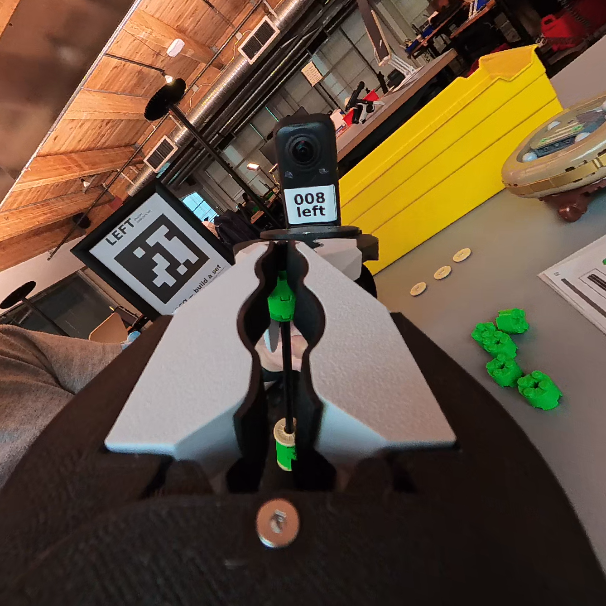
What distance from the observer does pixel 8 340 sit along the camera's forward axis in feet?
1.264

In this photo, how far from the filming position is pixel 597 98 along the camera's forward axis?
0.275 meters

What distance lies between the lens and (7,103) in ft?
8.568

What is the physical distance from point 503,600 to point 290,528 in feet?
0.087

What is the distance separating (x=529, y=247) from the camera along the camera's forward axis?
0.297 m

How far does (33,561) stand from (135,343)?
4.2 cm

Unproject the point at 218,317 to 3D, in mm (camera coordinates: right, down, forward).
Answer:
(-22, 3, 92)

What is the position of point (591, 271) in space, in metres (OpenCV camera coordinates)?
(0.178, -0.022, 0.236)

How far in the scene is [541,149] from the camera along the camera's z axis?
28.4 centimetres

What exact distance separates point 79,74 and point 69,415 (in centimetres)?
342.4

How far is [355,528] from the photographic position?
53 millimetres

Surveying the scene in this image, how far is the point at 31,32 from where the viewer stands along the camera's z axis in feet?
7.728

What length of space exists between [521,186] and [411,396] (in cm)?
27.5

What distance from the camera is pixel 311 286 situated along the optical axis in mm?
104

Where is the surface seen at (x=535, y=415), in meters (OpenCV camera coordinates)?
(0.116, 0.055, 0.199)

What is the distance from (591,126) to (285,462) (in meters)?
0.294

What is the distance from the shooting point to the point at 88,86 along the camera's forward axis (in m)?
4.378
